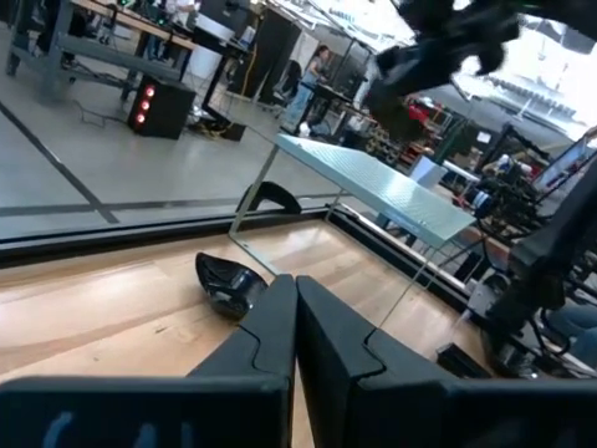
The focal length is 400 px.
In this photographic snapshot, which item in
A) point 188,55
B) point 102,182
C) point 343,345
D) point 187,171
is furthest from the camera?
point 188,55

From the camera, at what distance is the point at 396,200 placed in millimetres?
477

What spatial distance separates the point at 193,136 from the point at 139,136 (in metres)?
0.843

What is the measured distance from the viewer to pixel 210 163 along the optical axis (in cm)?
368.4

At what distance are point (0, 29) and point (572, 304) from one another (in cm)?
544.6

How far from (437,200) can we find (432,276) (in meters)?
0.171

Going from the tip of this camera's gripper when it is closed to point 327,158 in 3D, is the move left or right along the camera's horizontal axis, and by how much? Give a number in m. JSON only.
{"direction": "right", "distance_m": 0.034}

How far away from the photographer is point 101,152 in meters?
2.718

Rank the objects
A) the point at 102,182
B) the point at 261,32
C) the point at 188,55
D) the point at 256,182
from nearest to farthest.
the point at 256,182
the point at 102,182
the point at 188,55
the point at 261,32

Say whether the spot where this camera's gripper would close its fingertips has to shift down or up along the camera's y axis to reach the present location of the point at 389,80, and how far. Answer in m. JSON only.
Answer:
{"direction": "up", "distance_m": 0.193}

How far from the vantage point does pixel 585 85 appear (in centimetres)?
383.0

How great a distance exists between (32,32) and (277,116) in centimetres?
266.6

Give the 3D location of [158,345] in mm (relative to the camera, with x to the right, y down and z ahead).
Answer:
(-111, 96, 309)

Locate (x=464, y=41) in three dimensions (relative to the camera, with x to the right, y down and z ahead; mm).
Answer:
(182, -201, 462)

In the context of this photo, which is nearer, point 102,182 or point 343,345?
point 343,345

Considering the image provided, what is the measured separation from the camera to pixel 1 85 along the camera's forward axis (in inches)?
112.38

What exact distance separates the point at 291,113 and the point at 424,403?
5056 mm

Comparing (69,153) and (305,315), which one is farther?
(69,153)

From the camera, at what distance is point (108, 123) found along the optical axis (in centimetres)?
326.1

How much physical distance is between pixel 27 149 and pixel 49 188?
43.6 centimetres

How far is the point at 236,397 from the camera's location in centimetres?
3.4

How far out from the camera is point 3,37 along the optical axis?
3.864 metres

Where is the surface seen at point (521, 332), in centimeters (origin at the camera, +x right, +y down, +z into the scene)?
(36.7, 18.0, 69.5)

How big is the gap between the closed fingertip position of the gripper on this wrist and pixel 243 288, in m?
0.315

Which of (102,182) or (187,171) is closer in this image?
(102,182)

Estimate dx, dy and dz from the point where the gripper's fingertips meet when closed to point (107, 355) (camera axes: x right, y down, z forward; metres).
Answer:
(-0.137, 0.074, 0.166)

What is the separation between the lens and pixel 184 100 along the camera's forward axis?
356.3 centimetres
